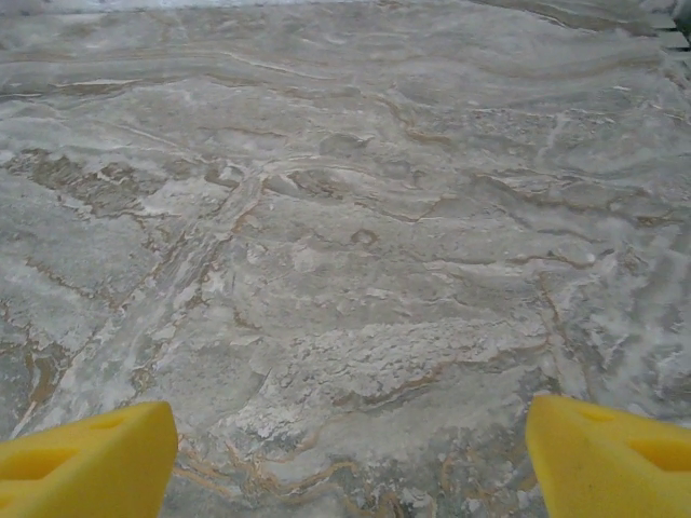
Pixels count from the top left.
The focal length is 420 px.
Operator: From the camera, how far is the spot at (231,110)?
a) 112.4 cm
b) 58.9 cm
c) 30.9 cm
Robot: c
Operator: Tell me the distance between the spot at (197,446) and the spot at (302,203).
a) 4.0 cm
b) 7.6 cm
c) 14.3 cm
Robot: c
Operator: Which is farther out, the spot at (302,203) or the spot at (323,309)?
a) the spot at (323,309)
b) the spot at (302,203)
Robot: b
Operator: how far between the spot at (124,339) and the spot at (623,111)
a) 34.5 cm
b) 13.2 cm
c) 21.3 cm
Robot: a
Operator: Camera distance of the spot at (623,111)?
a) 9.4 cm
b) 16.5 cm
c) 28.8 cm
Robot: c
